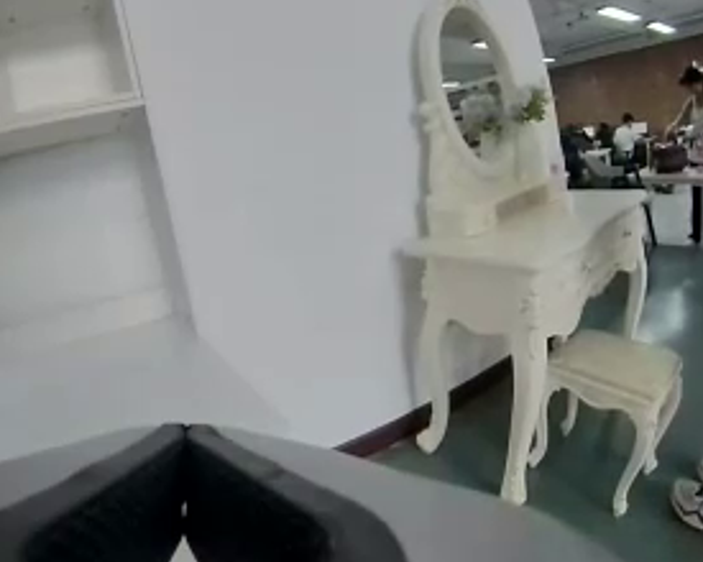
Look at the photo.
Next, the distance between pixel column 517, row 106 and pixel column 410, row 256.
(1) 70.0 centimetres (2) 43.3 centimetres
(1)
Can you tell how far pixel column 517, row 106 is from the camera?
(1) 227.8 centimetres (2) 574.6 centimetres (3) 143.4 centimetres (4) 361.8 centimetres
(3)
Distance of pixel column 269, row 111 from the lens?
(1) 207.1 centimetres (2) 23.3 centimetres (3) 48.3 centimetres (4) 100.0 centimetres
(4)
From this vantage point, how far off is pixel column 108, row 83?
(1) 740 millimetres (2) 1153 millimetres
(1)
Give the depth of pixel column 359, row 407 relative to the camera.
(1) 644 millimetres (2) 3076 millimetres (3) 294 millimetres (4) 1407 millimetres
(4)
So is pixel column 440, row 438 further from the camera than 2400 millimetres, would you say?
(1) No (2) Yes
(1)
